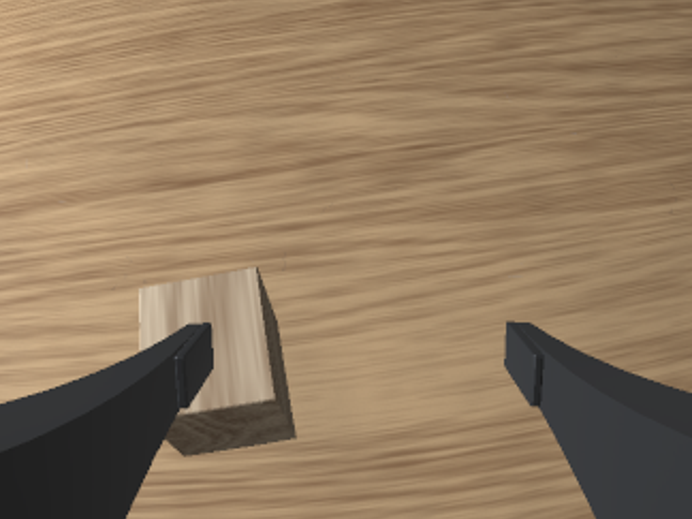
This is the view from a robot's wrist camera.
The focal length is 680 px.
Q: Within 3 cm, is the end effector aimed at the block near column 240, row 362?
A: No.
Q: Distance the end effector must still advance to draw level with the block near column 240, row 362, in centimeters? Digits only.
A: 9.1
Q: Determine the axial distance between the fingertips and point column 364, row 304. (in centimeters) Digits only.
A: 16.4
